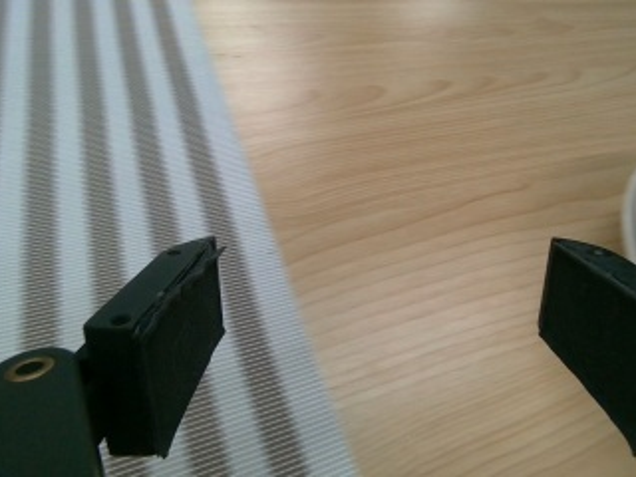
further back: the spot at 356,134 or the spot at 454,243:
The spot at 356,134.
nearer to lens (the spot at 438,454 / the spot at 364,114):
The spot at 438,454.
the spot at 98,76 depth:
237 millimetres.
